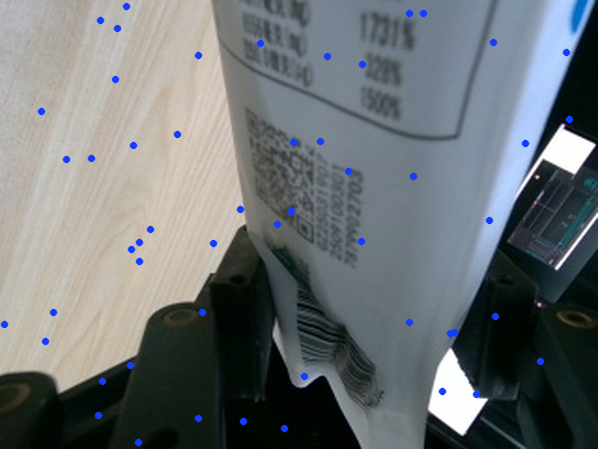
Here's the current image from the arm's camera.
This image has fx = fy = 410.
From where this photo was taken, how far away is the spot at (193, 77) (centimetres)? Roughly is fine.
23
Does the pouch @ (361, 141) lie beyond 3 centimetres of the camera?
Yep
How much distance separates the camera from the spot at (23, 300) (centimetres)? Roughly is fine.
22
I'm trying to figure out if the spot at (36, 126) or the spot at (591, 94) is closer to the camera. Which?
spot at (36, 126)
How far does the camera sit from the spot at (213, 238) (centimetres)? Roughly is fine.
35
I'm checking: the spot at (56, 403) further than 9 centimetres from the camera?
Nope
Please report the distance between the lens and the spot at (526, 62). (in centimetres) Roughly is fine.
4
